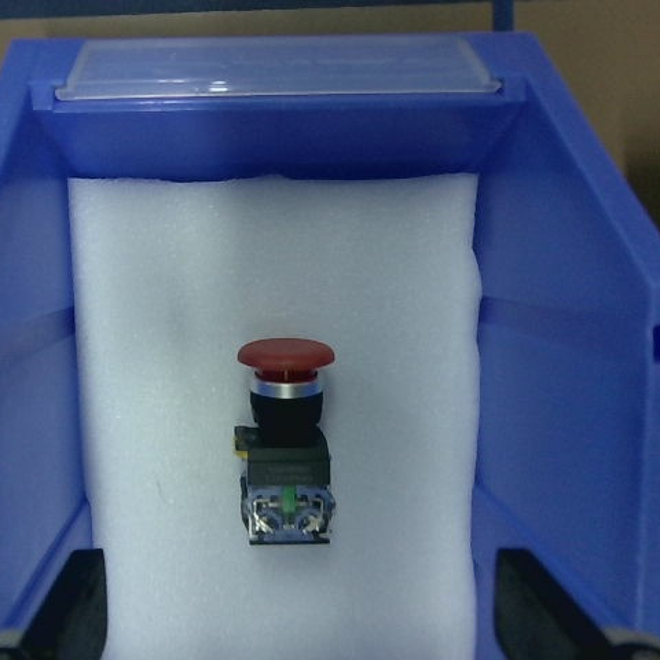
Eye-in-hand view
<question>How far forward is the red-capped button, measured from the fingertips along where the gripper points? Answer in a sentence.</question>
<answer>Along where the gripper points, the separation between its tips and the red-capped button is 3.4 in.</answer>
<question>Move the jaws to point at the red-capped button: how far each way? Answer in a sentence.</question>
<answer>You point straight at the red-capped button after moving 0.1 in to the left and 1.5 in up.</answer>
